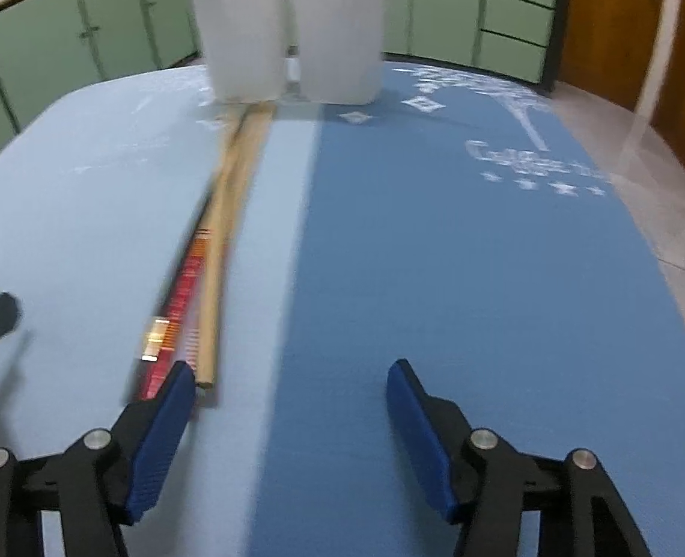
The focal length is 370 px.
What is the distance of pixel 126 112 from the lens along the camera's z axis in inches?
10.58

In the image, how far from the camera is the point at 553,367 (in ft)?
0.426

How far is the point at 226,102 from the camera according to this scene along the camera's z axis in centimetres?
26.7

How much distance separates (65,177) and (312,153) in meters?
0.184

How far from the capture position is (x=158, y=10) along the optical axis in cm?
140.4

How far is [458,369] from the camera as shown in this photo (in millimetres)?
130

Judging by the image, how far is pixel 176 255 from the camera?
0.161 metres

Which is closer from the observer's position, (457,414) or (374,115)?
(457,414)

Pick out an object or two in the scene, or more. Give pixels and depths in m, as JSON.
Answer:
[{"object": "chopsticks", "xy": [219, 256], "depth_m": 0.156}, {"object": "darker blue mat", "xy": [471, 274], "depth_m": 0.159}]

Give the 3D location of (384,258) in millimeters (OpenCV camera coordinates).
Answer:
(19, -9, 163)

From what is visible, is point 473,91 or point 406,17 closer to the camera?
point 473,91

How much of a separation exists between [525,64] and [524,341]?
204.4 cm

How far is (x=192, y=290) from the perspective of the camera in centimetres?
14.7

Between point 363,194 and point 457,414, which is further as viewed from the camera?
point 363,194

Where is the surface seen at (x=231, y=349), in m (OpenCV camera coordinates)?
(-0.041, 0.027, 0.132)

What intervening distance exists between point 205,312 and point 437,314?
9.2 cm

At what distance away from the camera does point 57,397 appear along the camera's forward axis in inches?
4.36

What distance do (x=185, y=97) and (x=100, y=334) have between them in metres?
0.241
